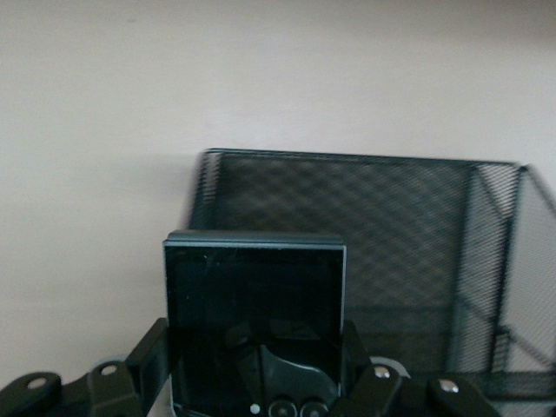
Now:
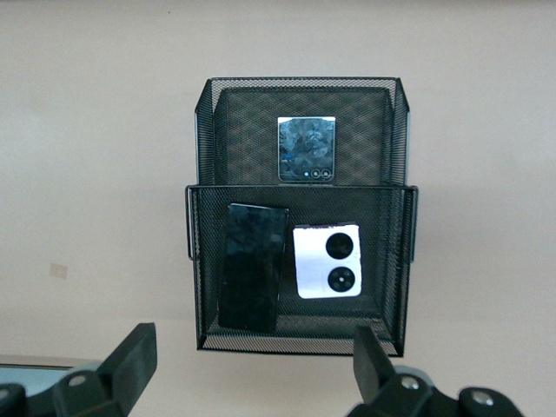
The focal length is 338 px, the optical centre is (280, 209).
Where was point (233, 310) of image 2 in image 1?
out of view
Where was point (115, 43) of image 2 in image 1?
[36, 67]
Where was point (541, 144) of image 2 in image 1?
out of view
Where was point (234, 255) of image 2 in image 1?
out of view
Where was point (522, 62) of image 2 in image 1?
out of view
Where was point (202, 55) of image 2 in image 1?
[190, 96]
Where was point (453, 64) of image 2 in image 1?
out of view
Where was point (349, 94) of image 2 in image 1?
[419, 170]
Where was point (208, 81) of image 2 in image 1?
[208, 152]
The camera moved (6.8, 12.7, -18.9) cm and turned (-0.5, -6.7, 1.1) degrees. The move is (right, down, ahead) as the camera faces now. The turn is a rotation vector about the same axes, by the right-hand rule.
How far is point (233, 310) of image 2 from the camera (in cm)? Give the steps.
In image 1: out of view, so can't triangulate
Depth by eye ≈ 40.9 cm
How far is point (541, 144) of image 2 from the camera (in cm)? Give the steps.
In image 1: out of view, so can't triangulate
Depth by eye ≈ 49.4 cm
